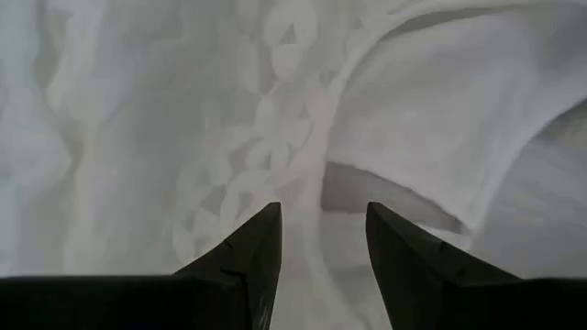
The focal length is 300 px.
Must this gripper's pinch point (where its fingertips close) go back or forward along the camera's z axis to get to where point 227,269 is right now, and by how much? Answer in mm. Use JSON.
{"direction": "back", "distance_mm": 48}

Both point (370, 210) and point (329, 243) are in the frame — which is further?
point (329, 243)

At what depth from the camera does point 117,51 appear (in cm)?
15.6

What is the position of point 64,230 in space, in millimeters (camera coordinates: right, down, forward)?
(-129, 36, 164)

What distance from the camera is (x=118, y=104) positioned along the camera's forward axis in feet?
0.518

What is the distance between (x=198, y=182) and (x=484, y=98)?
0.155 m

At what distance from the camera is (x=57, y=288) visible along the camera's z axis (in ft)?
0.115

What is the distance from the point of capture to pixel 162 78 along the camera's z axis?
15.6 centimetres

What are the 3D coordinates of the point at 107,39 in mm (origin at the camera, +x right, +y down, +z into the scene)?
(-99, -66, 155)

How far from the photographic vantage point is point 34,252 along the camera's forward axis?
0.164 m

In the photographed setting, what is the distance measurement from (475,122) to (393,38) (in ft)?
0.196

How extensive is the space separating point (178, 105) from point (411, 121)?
0.122 m

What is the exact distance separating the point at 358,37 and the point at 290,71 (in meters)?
0.038

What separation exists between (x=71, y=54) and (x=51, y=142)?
4.9 cm

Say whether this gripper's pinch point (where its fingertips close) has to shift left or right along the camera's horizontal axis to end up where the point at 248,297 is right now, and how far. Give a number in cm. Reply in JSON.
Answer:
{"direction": "left", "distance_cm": 2.1}

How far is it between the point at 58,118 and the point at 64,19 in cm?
5.2

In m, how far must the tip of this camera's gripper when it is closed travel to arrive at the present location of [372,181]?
0.057

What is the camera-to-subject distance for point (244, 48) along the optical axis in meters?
0.153

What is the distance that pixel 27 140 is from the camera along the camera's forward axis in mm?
162

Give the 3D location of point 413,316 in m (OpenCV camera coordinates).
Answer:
(0.029, 0.038, 0.074)

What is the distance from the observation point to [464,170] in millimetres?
154

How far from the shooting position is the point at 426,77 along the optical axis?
0.494 feet

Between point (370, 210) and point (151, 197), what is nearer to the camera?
point (370, 210)

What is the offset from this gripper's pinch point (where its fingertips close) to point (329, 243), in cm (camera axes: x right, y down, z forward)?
(0.7, 2.3, 5.2)
